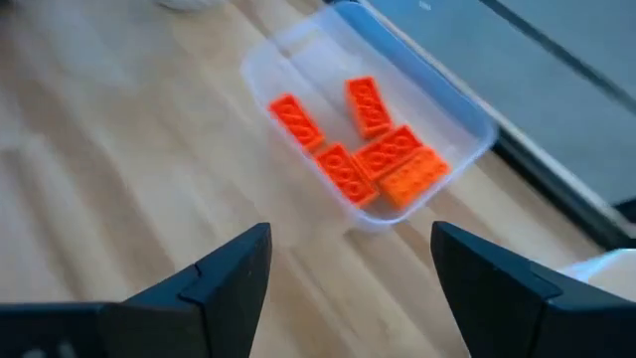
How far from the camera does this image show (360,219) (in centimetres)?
31.9

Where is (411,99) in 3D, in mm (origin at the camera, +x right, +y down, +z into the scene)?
(102, -92, 371)

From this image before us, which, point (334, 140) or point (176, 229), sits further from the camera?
point (334, 140)

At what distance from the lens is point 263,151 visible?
34.2cm

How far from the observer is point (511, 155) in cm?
34.3

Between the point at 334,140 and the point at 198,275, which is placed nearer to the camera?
the point at 198,275

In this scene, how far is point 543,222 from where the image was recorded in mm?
326

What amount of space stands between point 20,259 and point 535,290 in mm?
394

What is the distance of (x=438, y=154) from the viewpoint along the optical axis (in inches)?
13.67

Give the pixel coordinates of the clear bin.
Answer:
(467, 117)

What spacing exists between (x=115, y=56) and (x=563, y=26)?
1.950m

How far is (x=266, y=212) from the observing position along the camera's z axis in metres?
0.318

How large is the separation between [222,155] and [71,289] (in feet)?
0.587

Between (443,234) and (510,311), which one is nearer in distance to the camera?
(510,311)

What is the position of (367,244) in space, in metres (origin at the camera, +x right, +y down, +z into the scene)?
(0.042, 0.062, 0.311)

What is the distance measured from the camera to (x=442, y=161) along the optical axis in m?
0.322

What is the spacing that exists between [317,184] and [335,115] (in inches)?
3.27

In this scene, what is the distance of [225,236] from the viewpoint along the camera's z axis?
12.08 inches
